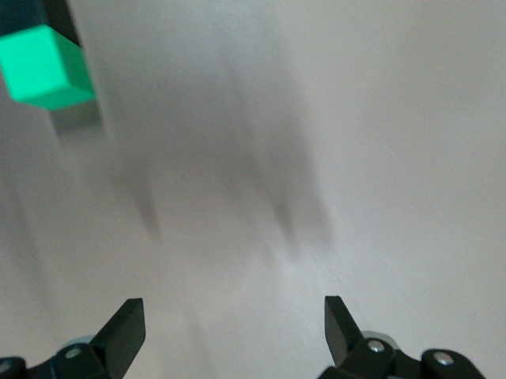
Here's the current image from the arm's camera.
In which lateral direction, left or right, does the small bright green matte cube sit relative to the gripper? Format: JSON
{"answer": "left"}
In the wrist image, what vertical offset does the small bright green matte cube have from the end effector's pointing axis in cm? Round it. Format: JSON Positive means up.
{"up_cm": 13}
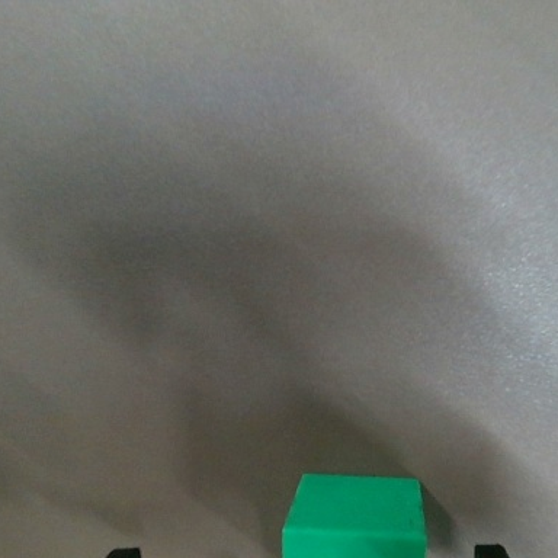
In which lateral direction, left or right, does the small bright green matte cube sit relative to the gripper? Format: JSON
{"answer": "right"}
In the wrist image, what vertical offset does the small bright green matte cube have from the end effector's pointing axis in cm? Round it. Format: JSON Positive means up.
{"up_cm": 2}
